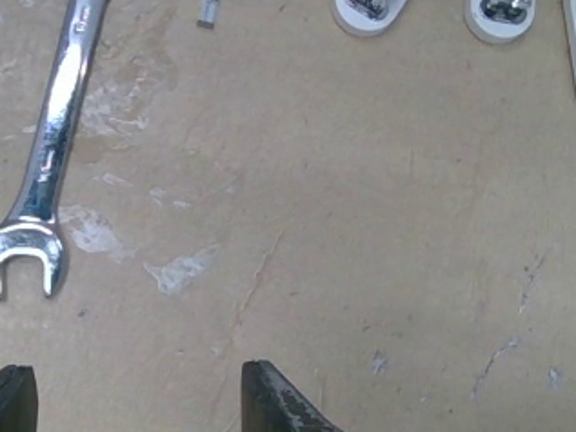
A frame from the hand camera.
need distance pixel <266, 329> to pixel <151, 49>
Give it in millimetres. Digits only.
124
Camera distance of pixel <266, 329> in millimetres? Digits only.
311
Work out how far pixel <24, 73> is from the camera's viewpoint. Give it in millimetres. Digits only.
310
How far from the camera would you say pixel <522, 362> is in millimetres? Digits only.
326
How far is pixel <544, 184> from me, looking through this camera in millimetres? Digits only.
339
